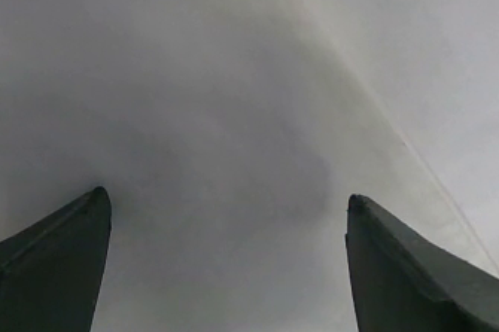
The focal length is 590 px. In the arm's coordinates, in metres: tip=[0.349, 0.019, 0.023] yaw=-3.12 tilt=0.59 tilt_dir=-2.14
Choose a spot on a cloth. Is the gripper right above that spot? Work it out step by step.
Cloth: pixel (236, 2)
Where the gripper would land: (209, 181)
Error right in the image ~ 0.007 m
Error up in the image ~ 0.049 m
Image right, in the arm's axes = (cos(yaw), sin(yaw)) = (cos(-3.12), sin(-3.12)) = (-1.000, -0.022)
Image up, in the arm's axes = (-sin(yaw), cos(yaw)) = (0.022, -1.000)
Move = error right * image right + error up * image up = 0.007 * (-1.000, -0.022) + 0.049 * (0.022, -1.000) = (-0.006, -0.049) m
New position = tip + move = (0.349, 0.019) + (-0.006, -0.049) = (0.343, -0.030) m
Length of the move = sqrt((-0.006)**2 + (-0.049)**2) = 0.049 m
Lined up (within 0.02 m)? 0.049 >= 0.02, so no
